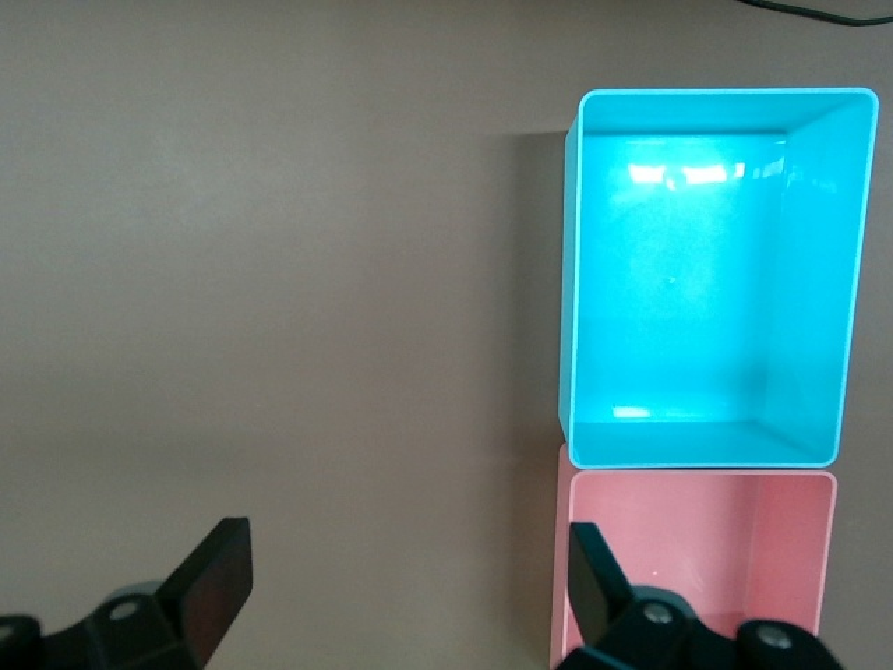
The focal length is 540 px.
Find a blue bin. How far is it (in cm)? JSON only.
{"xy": [715, 203], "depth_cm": 54.4}
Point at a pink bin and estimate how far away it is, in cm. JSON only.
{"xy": [736, 540], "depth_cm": 60.3}
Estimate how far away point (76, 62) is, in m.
0.529
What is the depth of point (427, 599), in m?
0.621
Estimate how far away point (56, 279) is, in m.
0.565
